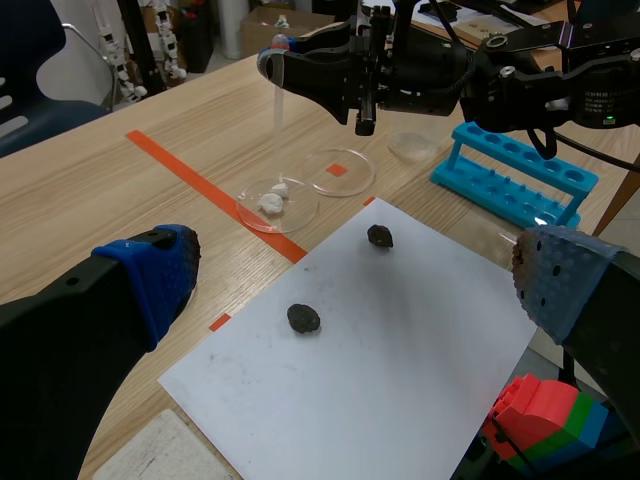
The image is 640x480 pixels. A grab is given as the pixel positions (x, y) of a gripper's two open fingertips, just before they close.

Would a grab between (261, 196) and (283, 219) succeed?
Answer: Yes

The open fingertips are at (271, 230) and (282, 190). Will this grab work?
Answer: No

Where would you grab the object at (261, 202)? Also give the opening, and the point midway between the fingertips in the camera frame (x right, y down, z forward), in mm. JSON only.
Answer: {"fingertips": [[251, 208], [288, 206]], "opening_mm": 41, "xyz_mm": [-60, -45, 446]}

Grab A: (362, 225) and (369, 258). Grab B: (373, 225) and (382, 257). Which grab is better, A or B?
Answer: B

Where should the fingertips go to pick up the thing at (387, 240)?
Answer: [[348, 242], [410, 239]]

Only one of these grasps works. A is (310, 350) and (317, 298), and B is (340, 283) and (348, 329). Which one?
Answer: A

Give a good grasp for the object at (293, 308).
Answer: [[302, 344], [303, 301]]

